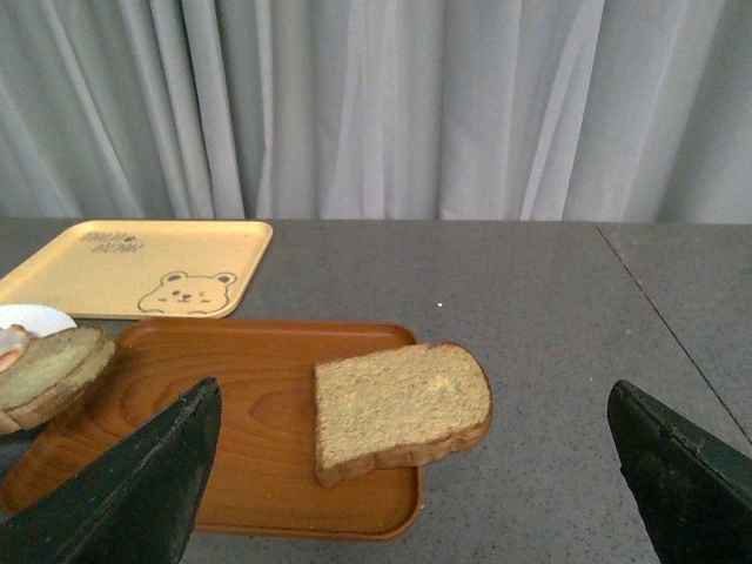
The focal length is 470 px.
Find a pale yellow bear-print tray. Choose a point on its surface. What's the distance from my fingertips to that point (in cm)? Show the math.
Where the fingertips would meet: pixel (413, 392), depth ≈ 10.0 cm
Pale yellow bear-print tray: pixel (135, 264), depth ≈ 62.3 cm
Forward = object depth − fingertip depth = 62.3 − 10.0 = 52.3 cm
Right of the fingertips ≈ -33.0 cm
Down from the fingertips ≈ -5.3 cm
Straight-line distance = √(forward² + right² + down²) = √(52.3² + (-33.0)² + (-5.3)²) = 62.1 cm
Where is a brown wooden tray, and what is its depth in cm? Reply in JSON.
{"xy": [248, 401], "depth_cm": 41.9}
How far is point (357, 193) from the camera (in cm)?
70.1
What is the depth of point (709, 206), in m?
0.674
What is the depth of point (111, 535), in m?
0.065
